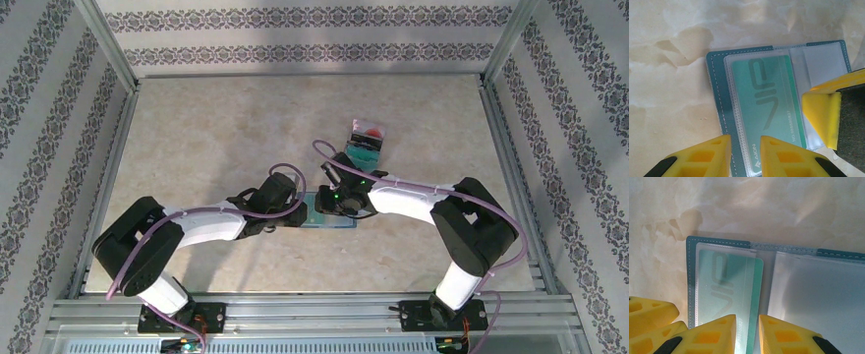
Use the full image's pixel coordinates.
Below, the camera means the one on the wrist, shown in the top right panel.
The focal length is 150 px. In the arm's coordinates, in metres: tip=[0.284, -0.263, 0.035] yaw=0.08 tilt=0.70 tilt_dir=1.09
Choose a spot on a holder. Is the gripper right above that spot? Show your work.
Holder: pixel (716, 96)
Where the gripper would land: (739, 139)
Gap right in the image ≈ -0.017 m
Gap up in the image ≈ 0.031 m
Image right, in the arm's axes = (cos(yaw), sin(yaw)) = (cos(0.08), sin(0.08)) = (0.997, 0.080)
Image up, in the arm's axes = (-sin(yaw), cos(yaw)) = (-0.080, 0.997)
Move = gap right × image right + gap up × image up = -0.017 × (0.997, 0.080) + 0.031 × (-0.080, 0.997) = (-0.019, 0.030) m
Goal = tip + move = (0.284, -0.263) + (-0.019, 0.030) = (0.265, -0.233) m
Distance to move = √((-0.019)² + 0.030²) = 0.036 m
Lined up (within 0.02 m)? 0.036 ≥ 0.02, so no
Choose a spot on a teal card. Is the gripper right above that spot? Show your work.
Teal card: pixel (769, 111)
Where the gripper would land: (739, 139)
Gap right in the image ≈ 0.025 m
Gap up in the image ≈ 0.021 m
Image right, in the arm's axes = (cos(yaw), sin(yaw)) = (cos(0.08), sin(0.08)) = (0.997, 0.080)
Image up, in the arm's axes = (-sin(yaw), cos(yaw)) = (-0.080, 0.997)
Move = gap right × image right + gap up × image up = 0.025 × (0.997, 0.080) + 0.021 × (-0.080, 0.997) = (0.023, 0.023) m
Goal = tip + move = (0.284, -0.263) + (0.023, 0.023) = (0.307, -0.240) m
Distance to move = √(0.023² + 0.023²) = 0.033 m
Lined up (within 0.02 m)? 0.033 ≥ 0.02, so no
